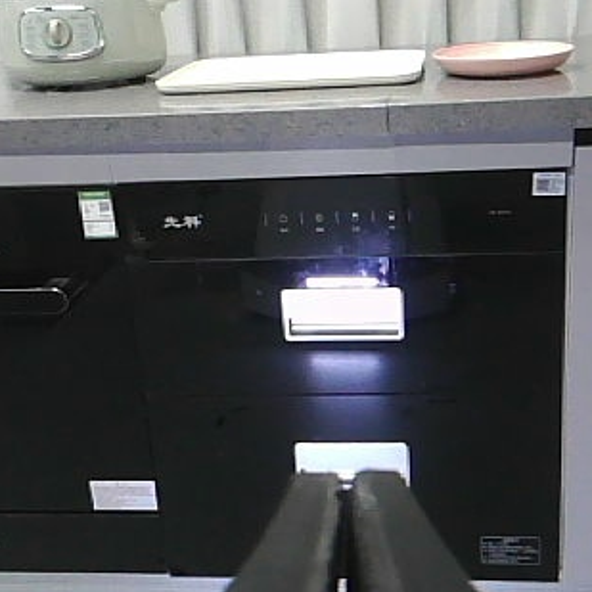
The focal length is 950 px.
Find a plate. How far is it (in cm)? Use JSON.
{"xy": [478, 66], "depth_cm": 128.2}
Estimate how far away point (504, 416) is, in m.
1.322
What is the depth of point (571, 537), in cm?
138.7
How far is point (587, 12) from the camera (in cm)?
170.2
